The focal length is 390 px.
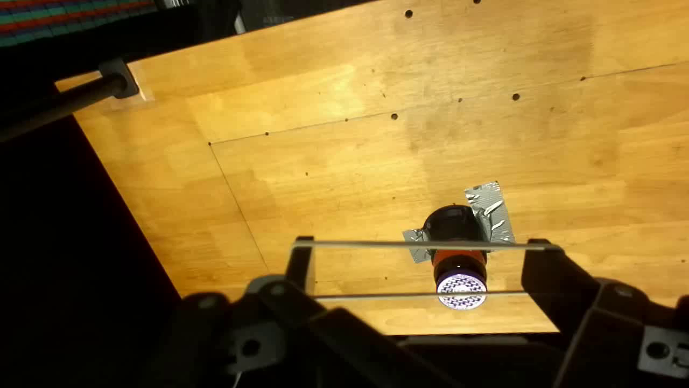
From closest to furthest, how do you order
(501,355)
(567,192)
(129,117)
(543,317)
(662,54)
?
(501,355) < (662,54) < (567,192) < (129,117) < (543,317)

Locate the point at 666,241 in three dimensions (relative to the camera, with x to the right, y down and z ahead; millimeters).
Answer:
(471, 66, 582)

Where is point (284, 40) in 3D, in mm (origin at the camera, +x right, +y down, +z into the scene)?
(-81, -207, 524)

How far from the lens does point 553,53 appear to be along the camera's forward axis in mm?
473

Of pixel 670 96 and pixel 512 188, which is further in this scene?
pixel 512 188

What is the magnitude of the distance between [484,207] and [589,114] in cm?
18.7

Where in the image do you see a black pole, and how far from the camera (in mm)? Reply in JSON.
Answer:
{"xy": [69, 104], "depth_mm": 514}

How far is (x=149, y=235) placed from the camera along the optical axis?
2.559 feet

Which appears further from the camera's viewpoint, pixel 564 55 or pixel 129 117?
pixel 129 117

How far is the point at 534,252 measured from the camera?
0.153 metres

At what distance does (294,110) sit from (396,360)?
0.528m

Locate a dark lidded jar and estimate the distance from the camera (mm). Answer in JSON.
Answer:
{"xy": [459, 265], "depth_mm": 511}

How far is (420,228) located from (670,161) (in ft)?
1.131

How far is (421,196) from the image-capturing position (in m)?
0.618

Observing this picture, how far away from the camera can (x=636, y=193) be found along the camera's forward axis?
1.805 ft

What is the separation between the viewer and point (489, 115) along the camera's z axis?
52.8 centimetres

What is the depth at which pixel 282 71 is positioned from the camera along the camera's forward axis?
0.547 metres

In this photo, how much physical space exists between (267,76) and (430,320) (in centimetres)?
53.5

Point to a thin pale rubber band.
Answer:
[366, 244]

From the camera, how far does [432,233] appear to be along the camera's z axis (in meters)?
0.620
